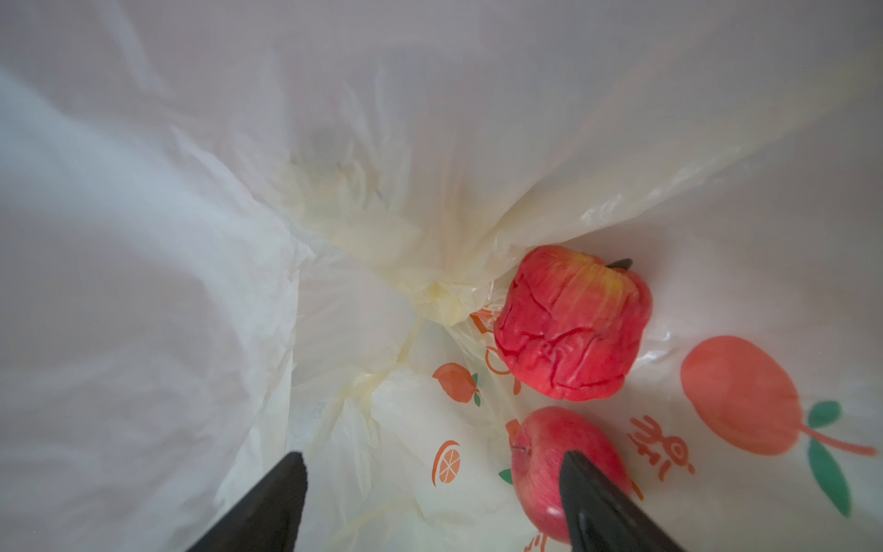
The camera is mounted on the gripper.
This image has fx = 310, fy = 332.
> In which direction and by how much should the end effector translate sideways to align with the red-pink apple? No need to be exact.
59 millimeters right or so.
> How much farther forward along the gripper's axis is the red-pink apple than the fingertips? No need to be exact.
48 millimeters ahead.
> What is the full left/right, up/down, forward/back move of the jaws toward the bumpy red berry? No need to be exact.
60 millimeters right, 18 millimeters up and 47 millimeters forward, gripper frame.
